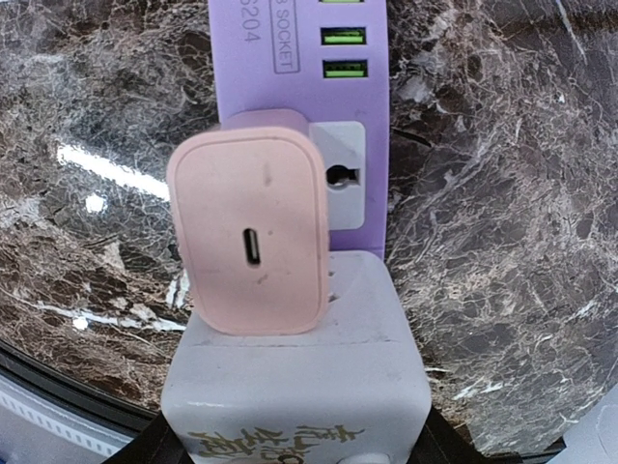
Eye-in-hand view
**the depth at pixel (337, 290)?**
About 0.083 meters

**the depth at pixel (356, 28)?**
About 0.077 meters

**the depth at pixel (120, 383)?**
About 0.185 meters

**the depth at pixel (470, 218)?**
About 0.138 meters

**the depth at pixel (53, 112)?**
About 0.109 meters

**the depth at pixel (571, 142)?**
About 0.121 meters

